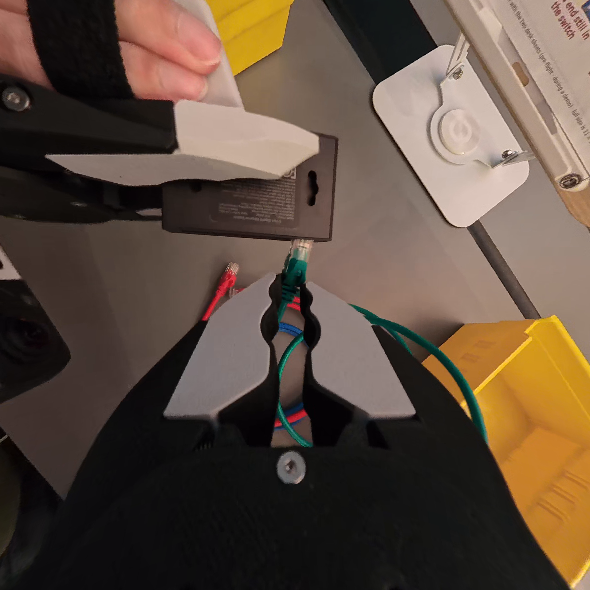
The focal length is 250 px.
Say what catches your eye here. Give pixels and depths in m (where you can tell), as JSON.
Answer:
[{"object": "white mount plate", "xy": [447, 134], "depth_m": 0.334}, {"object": "green ethernet cord", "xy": [292, 281]}]

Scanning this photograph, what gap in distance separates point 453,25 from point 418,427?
1.802 feet

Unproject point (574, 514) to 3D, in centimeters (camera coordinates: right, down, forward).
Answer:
(29.9, 23.5, 26.5)

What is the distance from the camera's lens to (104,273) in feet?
0.882

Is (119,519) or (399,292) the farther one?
(399,292)

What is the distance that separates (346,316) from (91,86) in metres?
0.110

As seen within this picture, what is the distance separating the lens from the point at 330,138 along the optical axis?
0.117 m

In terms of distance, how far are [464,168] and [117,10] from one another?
1.342 ft

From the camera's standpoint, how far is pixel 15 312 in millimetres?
108

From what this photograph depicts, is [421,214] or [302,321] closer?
[302,321]

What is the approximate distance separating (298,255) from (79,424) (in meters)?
0.303

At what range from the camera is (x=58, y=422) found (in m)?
0.256

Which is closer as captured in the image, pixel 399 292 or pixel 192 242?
pixel 192 242

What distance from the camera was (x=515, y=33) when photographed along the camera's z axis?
190mm

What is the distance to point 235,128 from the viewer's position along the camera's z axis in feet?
0.276

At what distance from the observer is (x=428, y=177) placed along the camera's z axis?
0.336 meters

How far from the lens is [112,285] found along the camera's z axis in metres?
0.270

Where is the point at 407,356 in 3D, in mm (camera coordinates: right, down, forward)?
(37, 20, 81)
